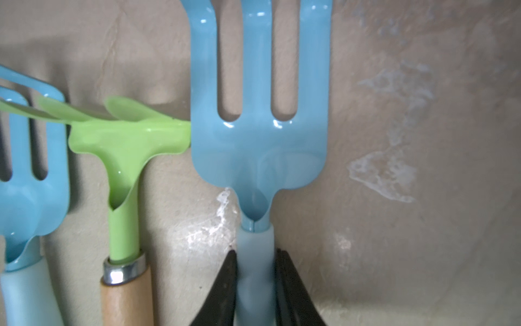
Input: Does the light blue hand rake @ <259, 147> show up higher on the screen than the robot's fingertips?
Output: Yes.
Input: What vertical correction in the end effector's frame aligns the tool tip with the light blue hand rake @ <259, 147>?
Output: It's 5.4 cm up in the gripper's frame.
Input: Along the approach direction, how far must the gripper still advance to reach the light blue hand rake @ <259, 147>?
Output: 1.9 cm ahead.
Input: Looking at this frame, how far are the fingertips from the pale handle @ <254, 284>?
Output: Estimated at 1.5 cm.
